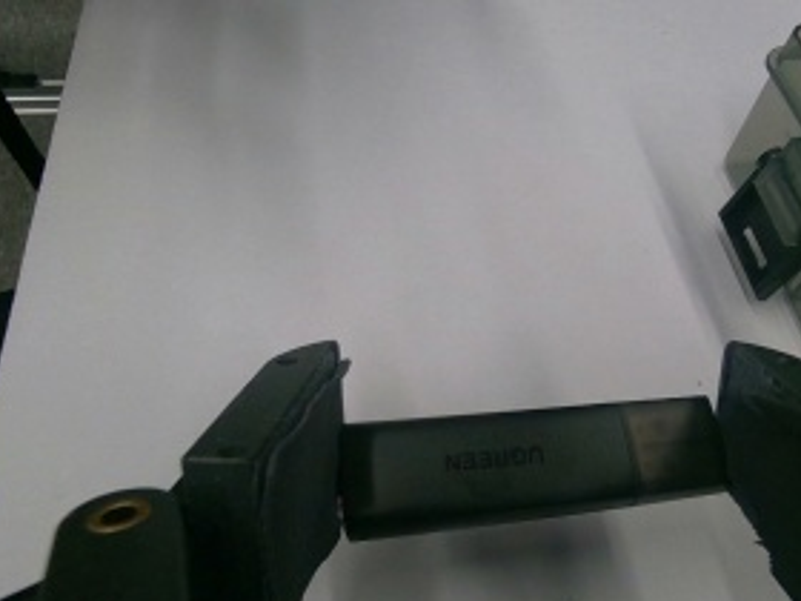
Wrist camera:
> Give your best guess for how wide the USB stick is.
1.5 cm
> how long is the USB stick
A: 18.9 cm B: 10.1 cm C: 2.9 cm D: 5.4 cm
D
> which one closer to camera, the white counter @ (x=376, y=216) or the USB stick?
A: the white counter B: the USB stick
B
